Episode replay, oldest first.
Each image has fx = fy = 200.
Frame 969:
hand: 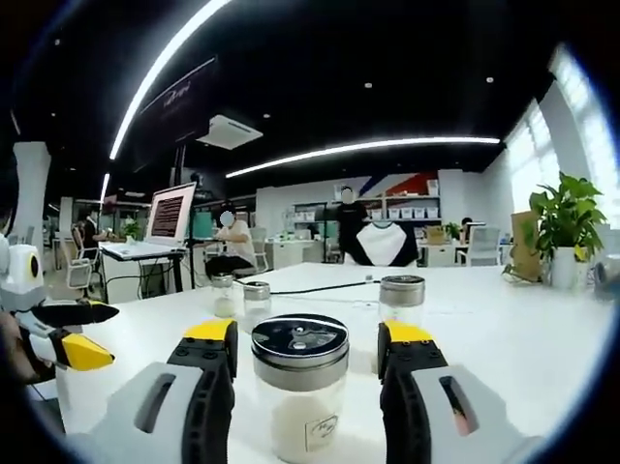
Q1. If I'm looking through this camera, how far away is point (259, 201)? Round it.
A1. About 228 in from the camera.

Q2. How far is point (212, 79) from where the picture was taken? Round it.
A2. Approximately 20 in.

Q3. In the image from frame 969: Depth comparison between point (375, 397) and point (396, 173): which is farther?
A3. Point (396, 173) sits farther back.

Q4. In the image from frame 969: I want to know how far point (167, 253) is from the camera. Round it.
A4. 21 in from the camera.

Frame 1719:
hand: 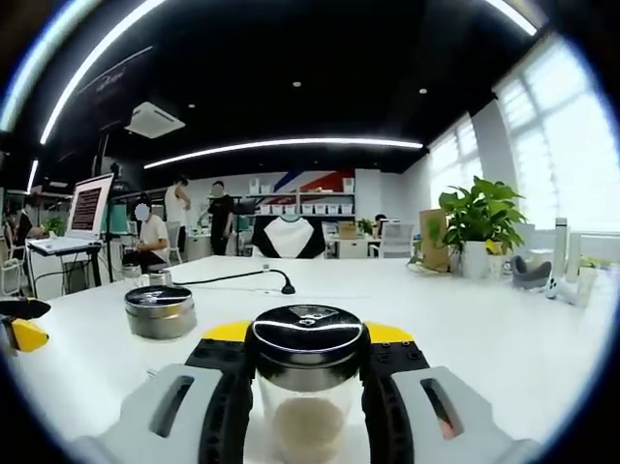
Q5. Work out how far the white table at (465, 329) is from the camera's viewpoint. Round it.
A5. Maybe 9 in.

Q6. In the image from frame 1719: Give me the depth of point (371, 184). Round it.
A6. That's 188 in.

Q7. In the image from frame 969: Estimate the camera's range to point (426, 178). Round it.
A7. About 165 in from the camera.

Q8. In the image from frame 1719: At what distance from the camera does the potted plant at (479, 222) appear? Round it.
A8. Roughly 19 in from the viewpoint.

